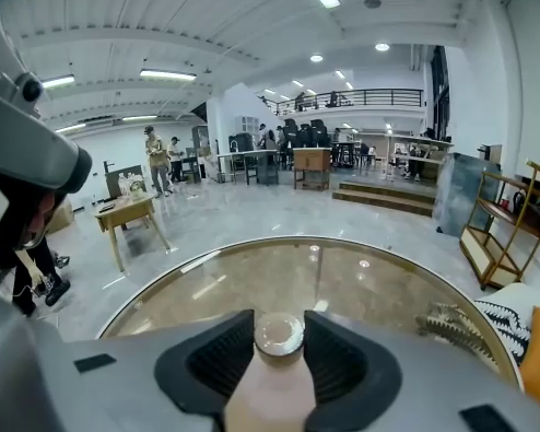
### What's the z-distance of the spot at (194, 111) from the camera?
Approximately 16.4 feet.

### In this picture, how far from the camera is the spot at (363, 269)?
Approximately 1.0 feet.

### Going by depth from the camera, is the spot at (408, 166) the nearer one relative to the spot at (188, 244)? True or false?
False.

### distance from camera to the spot at (211, 241)?
Approximately 4.5 feet.

### whether the spot at (195, 135) is farther from the viewer than the spot at (274, 163)
True or false?
True.

